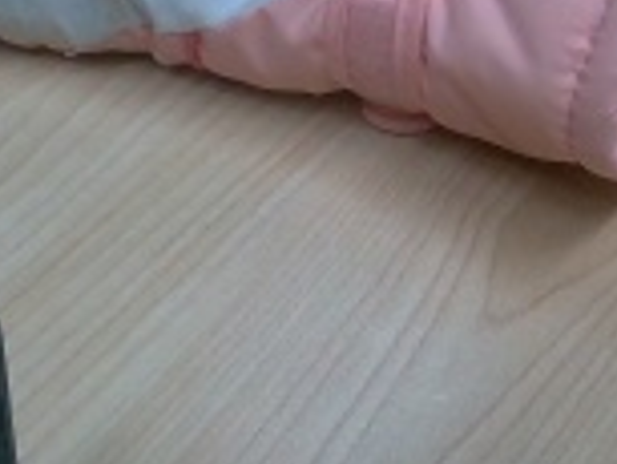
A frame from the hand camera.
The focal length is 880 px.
Along the viewing direction, how far away is pixel (332,344) (inches)?
Answer: 5.8
Which is nearer in depth, pixel (14,365) or pixel (106,42)?
Answer: pixel (14,365)
Which of these two is further from the camera: pixel (243,10), pixel (219,369)?
Answer: pixel (243,10)
What's the z-distance of pixel (530,203) from the camera (inches)?
Answer: 6.6
What's the distance from my viewpoint to pixel (74,369) (inches)?
Answer: 5.9
